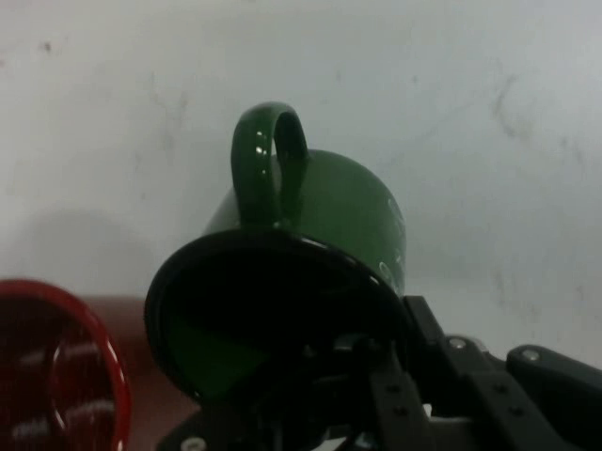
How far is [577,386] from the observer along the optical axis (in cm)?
12.5

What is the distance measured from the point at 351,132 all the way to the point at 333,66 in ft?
0.123

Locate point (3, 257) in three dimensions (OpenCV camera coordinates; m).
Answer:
(-0.169, 0.019, 0.326)

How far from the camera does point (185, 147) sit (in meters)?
0.311

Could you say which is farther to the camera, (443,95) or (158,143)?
(158,143)

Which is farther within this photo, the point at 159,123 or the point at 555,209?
the point at 159,123

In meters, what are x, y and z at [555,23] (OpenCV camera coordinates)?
(0.123, -0.098, 0.279)

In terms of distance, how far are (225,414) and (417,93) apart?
21.6 centimetres

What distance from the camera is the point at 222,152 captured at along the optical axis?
0.306m

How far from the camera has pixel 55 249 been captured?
0.320 meters

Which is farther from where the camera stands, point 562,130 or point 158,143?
point 158,143

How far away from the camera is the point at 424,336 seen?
0.144 metres

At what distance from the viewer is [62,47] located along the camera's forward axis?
334mm

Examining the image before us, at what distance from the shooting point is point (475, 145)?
0.279 meters

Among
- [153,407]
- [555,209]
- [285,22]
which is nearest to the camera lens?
[153,407]

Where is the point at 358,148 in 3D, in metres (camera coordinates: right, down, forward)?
(0.029, -0.039, 0.291)

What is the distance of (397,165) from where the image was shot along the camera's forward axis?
28.6 cm

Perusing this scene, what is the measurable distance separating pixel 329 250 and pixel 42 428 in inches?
8.86

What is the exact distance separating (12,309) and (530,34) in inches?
10.71

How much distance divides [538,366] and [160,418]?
0.164m

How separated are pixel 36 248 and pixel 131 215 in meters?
0.059

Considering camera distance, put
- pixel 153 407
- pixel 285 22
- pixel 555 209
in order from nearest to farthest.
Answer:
pixel 153 407 < pixel 555 209 < pixel 285 22

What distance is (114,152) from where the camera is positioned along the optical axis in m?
0.319
